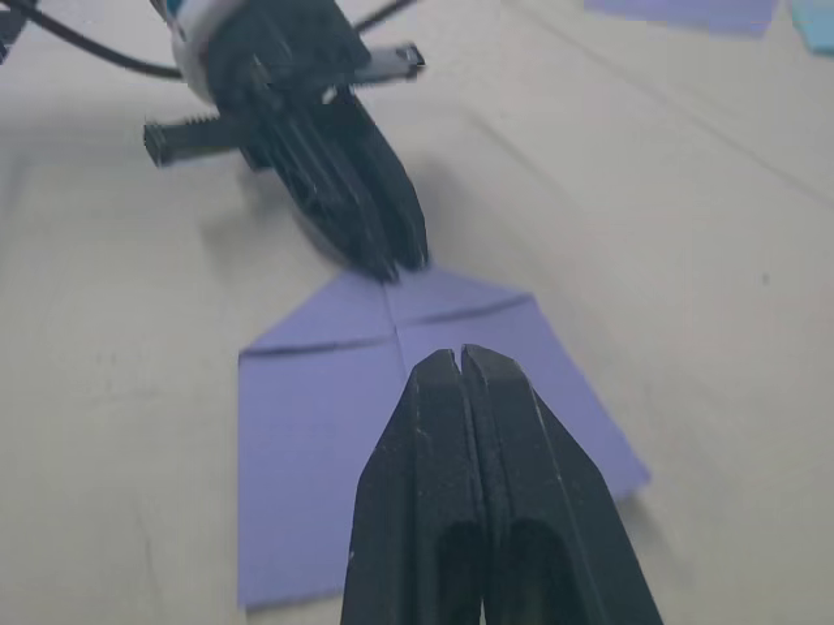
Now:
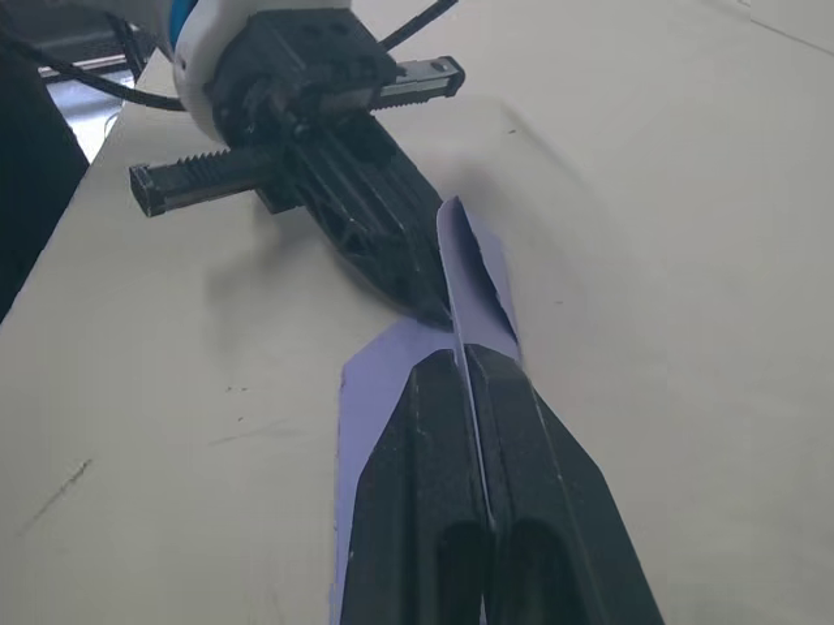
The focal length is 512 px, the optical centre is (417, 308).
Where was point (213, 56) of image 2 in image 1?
moved
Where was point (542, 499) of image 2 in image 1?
on the gripper
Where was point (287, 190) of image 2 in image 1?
moved
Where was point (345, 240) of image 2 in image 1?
moved
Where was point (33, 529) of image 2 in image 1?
out of view
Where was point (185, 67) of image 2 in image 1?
moved
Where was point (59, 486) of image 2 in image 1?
out of view
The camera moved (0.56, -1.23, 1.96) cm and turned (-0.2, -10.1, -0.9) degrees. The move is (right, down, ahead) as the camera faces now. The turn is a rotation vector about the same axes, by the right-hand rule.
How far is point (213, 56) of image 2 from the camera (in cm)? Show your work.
Match in image 1: it moved, so can't triangulate
Estimated depth ≈ 15.8 cm
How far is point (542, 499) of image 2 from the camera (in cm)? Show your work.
Match in image 1: it moves with the camera, so can't triangulate
Estimated depth ≈ 6.0 cm
